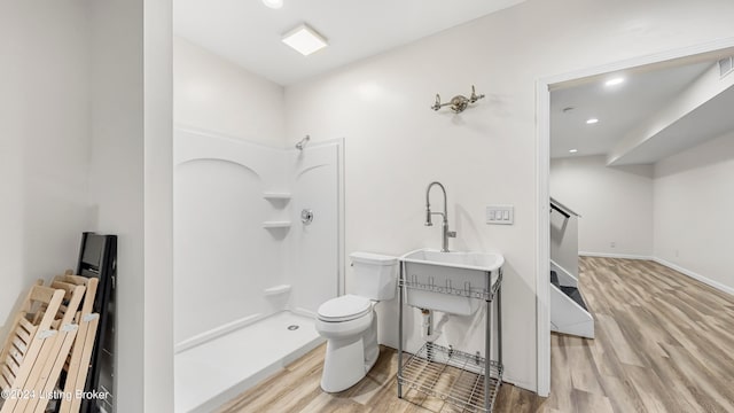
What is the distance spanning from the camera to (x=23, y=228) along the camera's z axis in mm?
1377

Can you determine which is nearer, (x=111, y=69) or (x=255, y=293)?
(x=111, y=69)

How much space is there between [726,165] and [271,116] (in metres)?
6.28

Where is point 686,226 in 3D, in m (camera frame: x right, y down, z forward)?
(5.70, 0.36, 4.86)

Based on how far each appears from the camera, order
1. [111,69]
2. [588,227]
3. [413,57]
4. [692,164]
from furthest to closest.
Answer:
[588,227] > [692,164] > [413,57] > [111,69]

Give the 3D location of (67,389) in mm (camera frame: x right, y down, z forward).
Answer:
(-1311, 800, 1190)

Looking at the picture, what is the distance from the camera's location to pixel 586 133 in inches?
185

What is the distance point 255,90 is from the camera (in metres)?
2.72

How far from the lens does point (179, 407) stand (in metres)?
1.54

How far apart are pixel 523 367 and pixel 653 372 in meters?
1.03

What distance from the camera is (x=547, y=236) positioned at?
1717 mm

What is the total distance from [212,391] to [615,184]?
8.43 metres

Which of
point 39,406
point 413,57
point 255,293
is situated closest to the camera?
point 39,406

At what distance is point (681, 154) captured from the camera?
498 centimetres

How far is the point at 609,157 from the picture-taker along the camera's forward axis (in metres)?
6.14

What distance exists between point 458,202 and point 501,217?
0.31 meters

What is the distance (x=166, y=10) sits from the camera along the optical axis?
1265 millimetres

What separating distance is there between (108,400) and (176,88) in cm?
207

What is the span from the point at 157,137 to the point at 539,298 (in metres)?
2.29

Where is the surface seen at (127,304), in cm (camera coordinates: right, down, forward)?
(-111, 46, 126)

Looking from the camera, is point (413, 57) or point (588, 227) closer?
point (413, 57)

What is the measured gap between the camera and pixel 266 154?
2.79m

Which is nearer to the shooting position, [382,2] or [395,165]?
[382,2]
